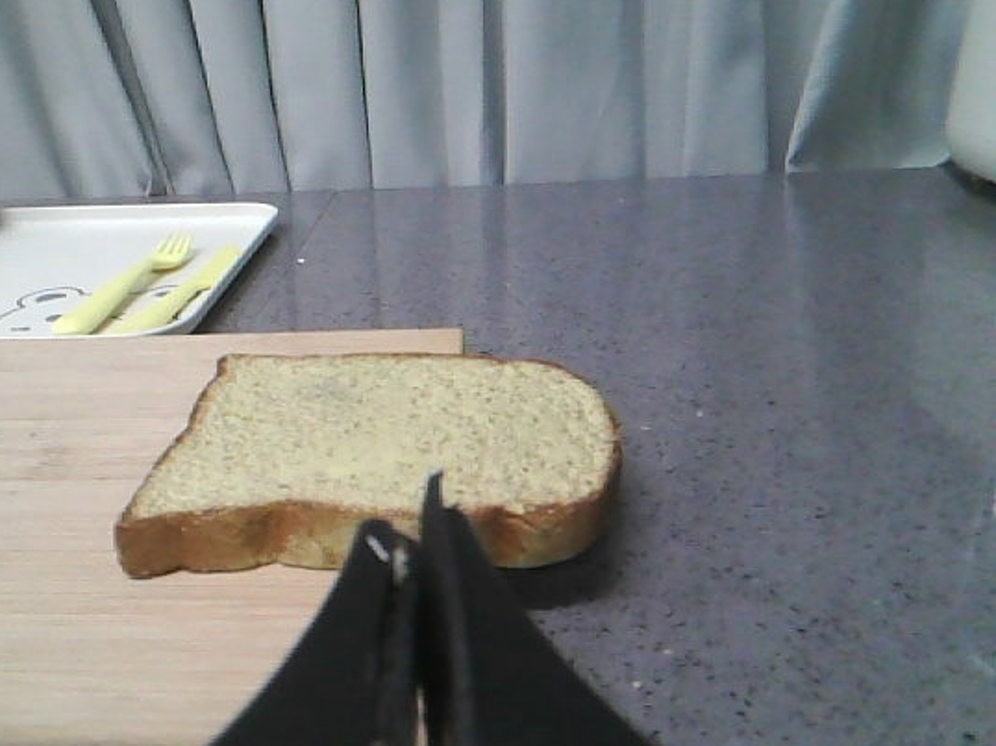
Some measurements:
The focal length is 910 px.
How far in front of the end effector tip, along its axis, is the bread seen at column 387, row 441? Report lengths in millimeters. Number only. 153
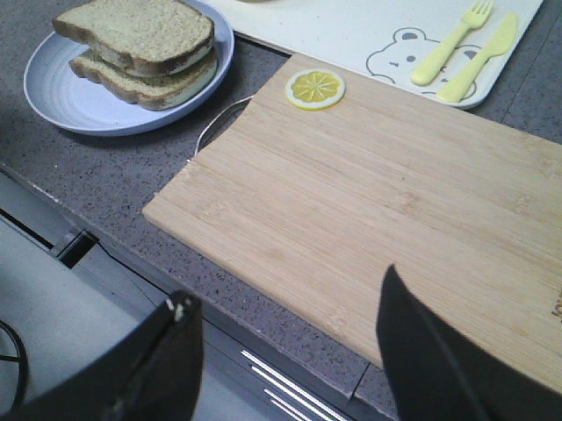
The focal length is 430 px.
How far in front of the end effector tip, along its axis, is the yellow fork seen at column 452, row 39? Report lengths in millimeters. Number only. 399
